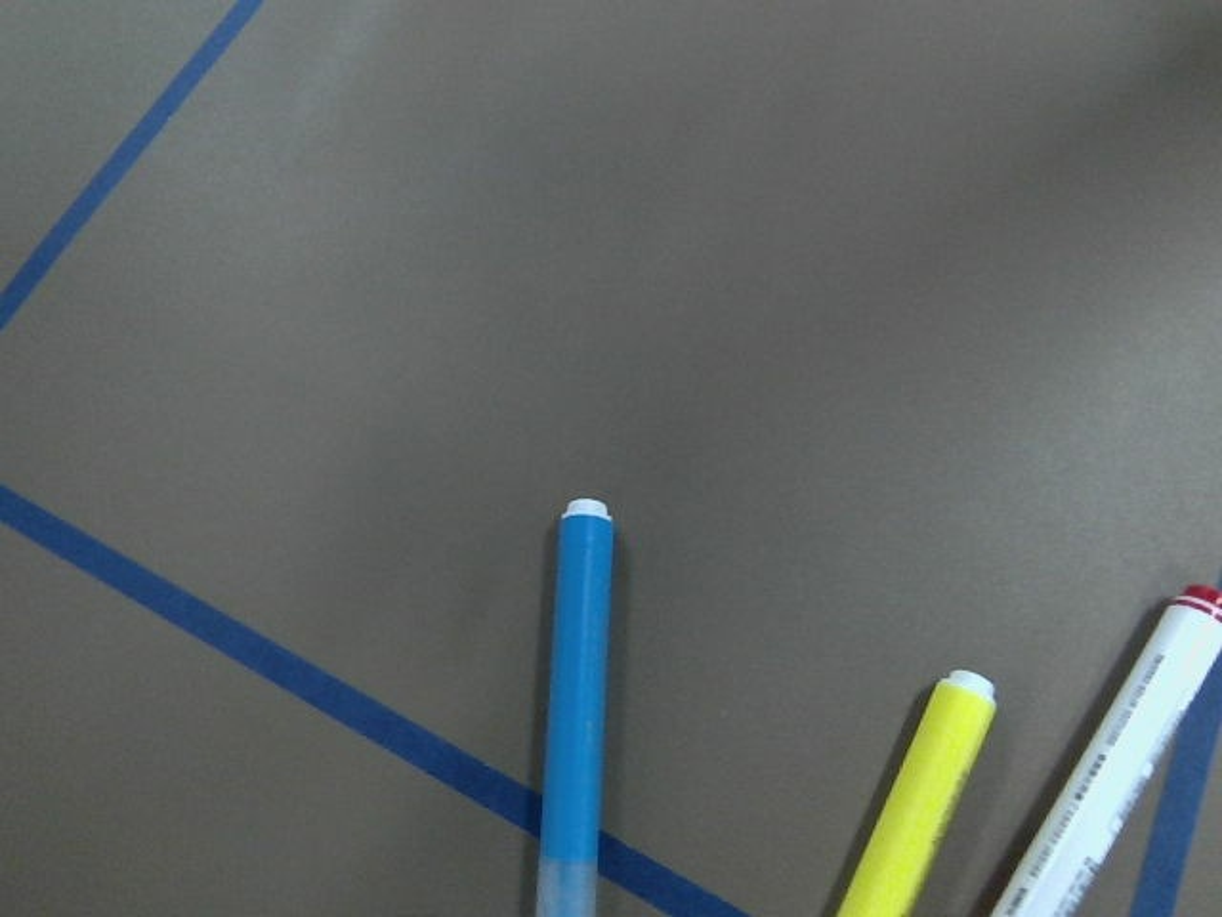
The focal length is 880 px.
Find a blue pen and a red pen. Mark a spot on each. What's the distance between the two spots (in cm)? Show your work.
Blue pen: at (581, 709), depth ≈ 23.4 cm
Red pen: at (1119, 784), depth ≈ 22.3 cm
Gap across the image ≈ 13.8 cm
Depth gap = 23.4 − 22.3 = 1.1 cm
Distance = √(gap across the image² + depth gap²) = √(13.8² + 1.1²) = 13.8 cm
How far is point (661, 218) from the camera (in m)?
0.295
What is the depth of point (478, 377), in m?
0.279
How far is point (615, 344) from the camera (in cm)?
28.0
